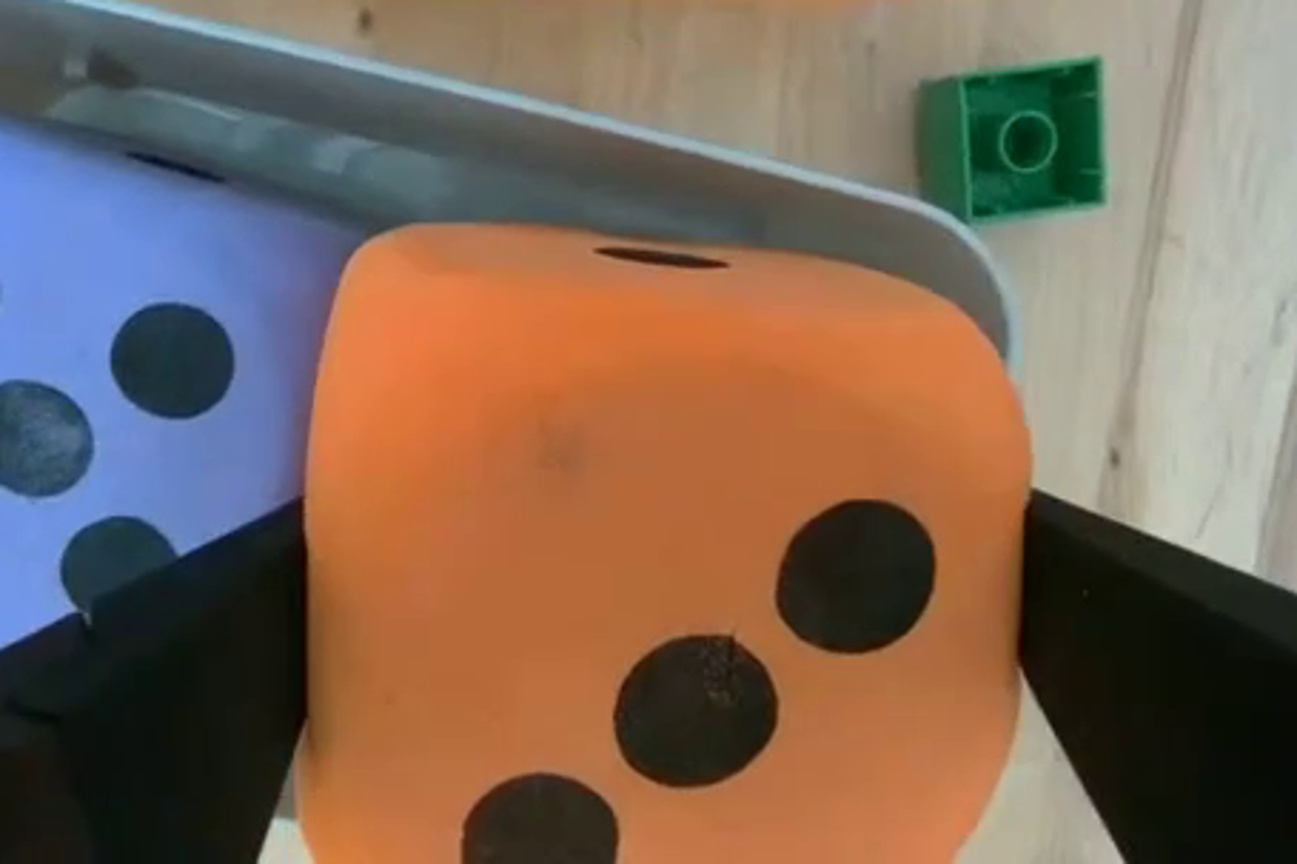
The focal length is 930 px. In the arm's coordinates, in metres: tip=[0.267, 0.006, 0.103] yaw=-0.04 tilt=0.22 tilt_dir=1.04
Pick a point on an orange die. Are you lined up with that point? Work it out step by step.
Orange die: at (654, 554)
Spot straight below the gripper: (660, 520)
Gap right in the picture: about -0.004 m
Gap up in the picture: about 0.004 m
Picture right, in the arm's axes = (cos(yaw), sin(yaw)) = (cos(-0.04), sin(-0.04)) = (0.999, -0.040)
Picture up, in the arm's axes = (-sin(yaw), cos(yaw)) = (0.040, 0.999)
Move = gap right * picture right + gap up * picture up = -0.004 * (0.999, -0.040) + 0.004 * (0.040, 0.999) = (-0.004, 0.004) m
Goal = tip + move = (0.267, 0.006) + (-0.004, 0.004) = (0.263, 0.010) m
Distance to move = sqrt((-0.004)^2 + 0.004^2) = 0.006 m
Lined up (within 0.02 m)? 0.006 < 0.02, so yes
